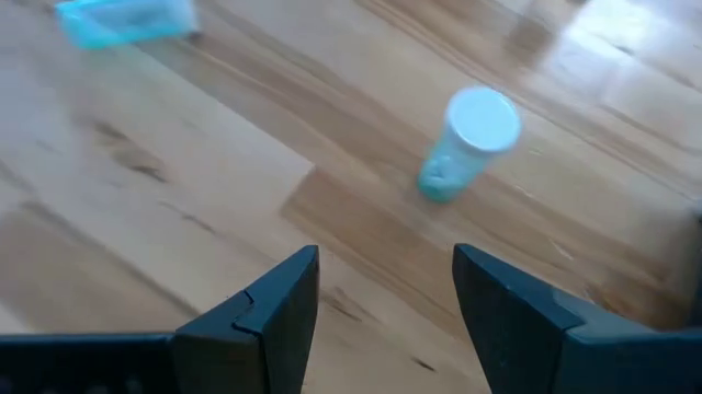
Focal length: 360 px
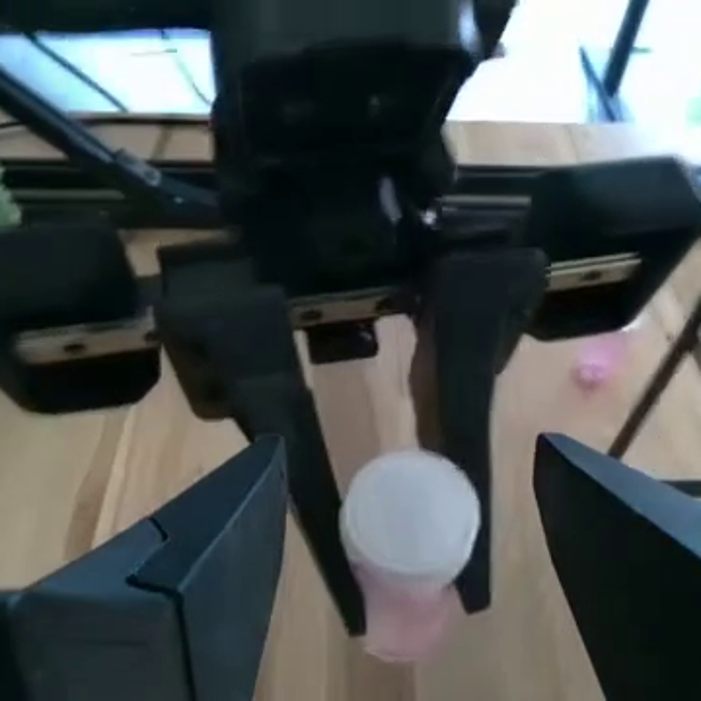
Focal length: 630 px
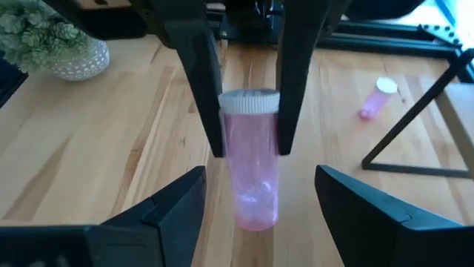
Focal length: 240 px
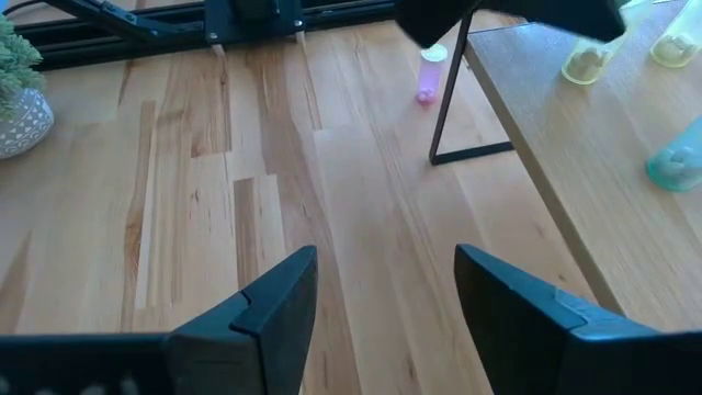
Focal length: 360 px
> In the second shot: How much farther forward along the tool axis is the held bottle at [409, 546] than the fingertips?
That'd be 6 mm.
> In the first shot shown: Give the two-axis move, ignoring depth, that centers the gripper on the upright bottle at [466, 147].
Move 28 mm right and 28 mm up.
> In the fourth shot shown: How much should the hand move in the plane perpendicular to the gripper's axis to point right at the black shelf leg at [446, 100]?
Jog 61 mm right and 28 mm up.
